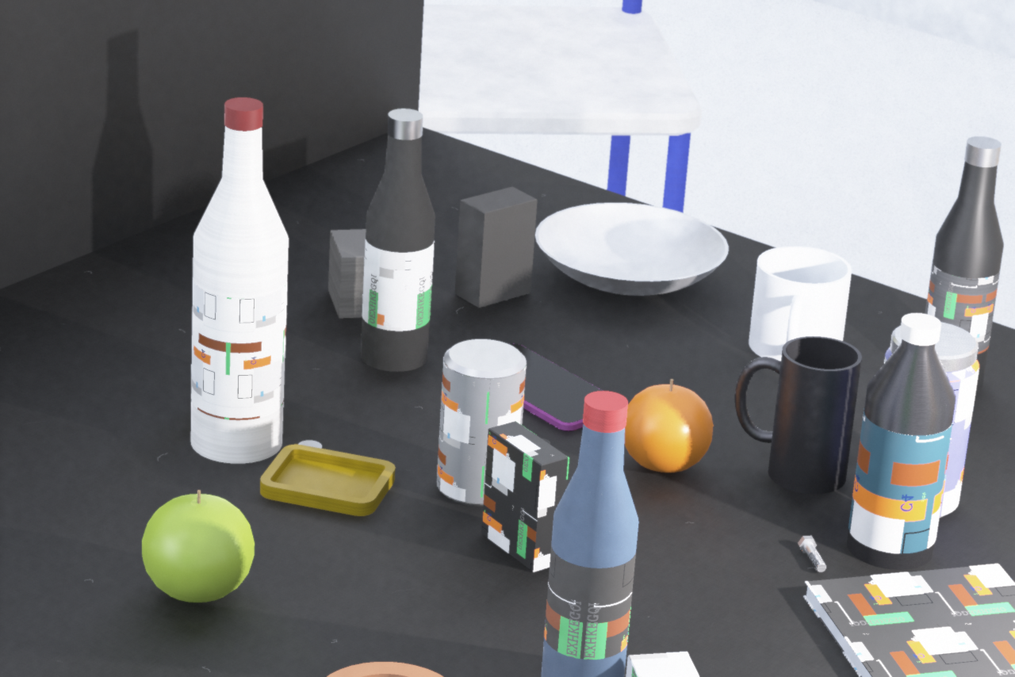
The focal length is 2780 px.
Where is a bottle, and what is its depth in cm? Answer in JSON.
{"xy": [970, 251], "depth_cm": 242.4}
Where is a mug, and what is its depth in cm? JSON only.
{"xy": [798, 297], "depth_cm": 247.8}
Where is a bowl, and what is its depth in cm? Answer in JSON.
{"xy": [631, 247], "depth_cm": 272.2}
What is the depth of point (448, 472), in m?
2.241
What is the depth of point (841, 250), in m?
4.321
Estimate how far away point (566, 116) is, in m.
3.500
